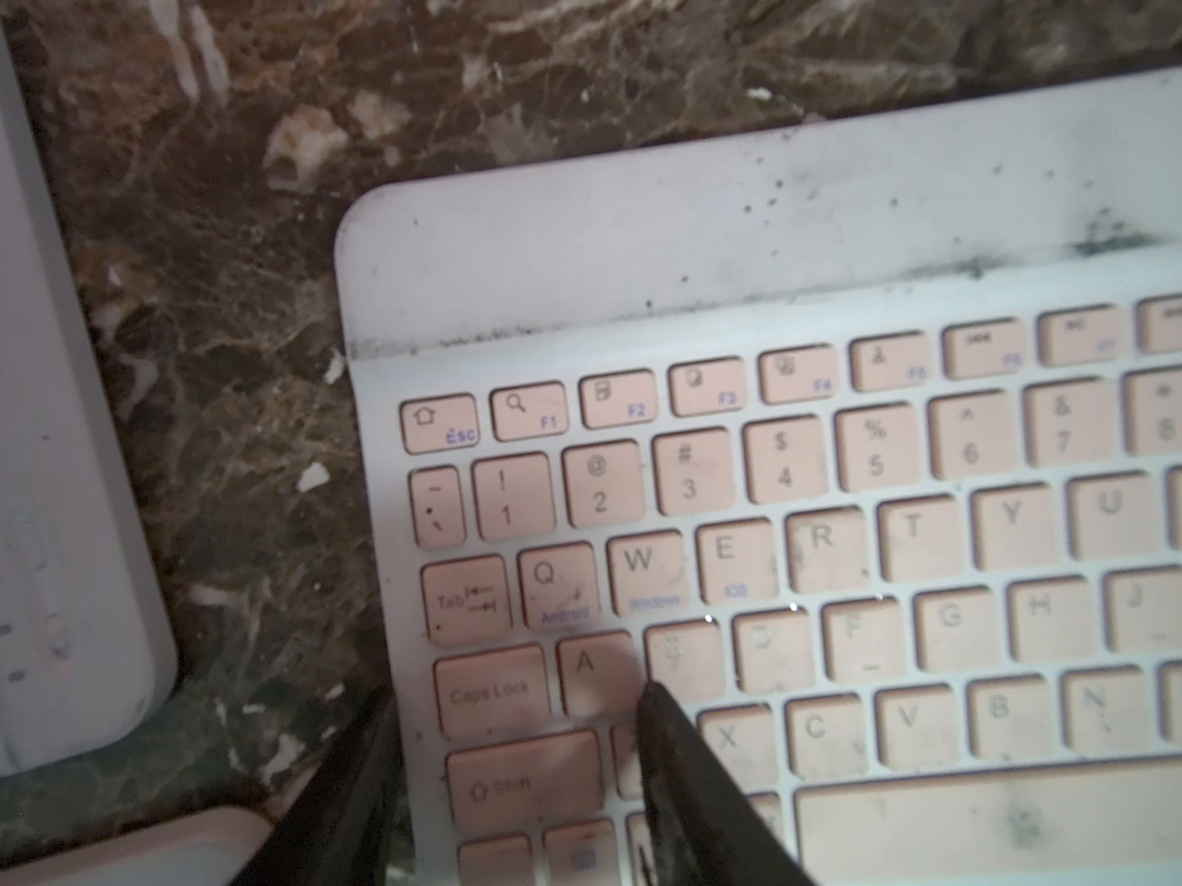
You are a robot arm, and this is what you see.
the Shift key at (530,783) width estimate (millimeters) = 15
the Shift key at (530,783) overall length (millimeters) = 28
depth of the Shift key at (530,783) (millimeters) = 92
